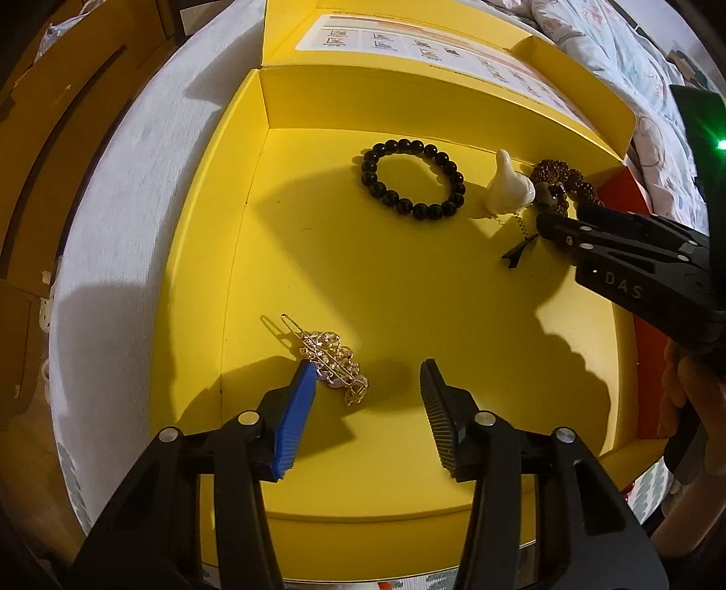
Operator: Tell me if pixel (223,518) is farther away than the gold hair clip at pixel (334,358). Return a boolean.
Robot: False
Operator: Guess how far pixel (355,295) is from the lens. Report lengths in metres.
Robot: 0.142
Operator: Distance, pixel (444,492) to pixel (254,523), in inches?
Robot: 4.6
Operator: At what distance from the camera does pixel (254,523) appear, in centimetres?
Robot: 4.1
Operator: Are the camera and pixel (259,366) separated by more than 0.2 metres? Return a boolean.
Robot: False
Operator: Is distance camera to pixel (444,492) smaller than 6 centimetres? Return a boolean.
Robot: False
